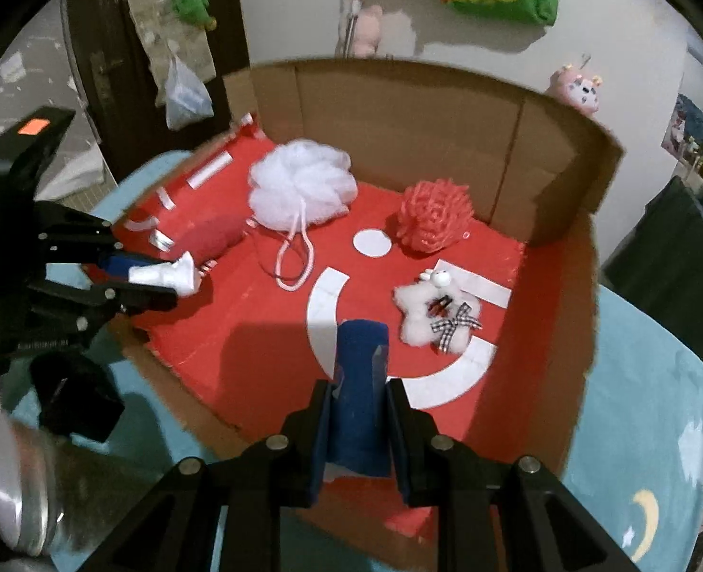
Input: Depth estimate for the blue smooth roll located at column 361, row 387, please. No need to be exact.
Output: It's roughly 110 mm from the lens.
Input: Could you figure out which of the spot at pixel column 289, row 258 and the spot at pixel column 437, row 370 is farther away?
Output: The spot at pixel column 289, row 258 lies farther out.
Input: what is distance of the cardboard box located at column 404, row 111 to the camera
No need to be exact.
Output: Its depth is about 218 mm.
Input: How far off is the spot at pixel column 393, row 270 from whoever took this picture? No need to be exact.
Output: Depth: 225 mm.
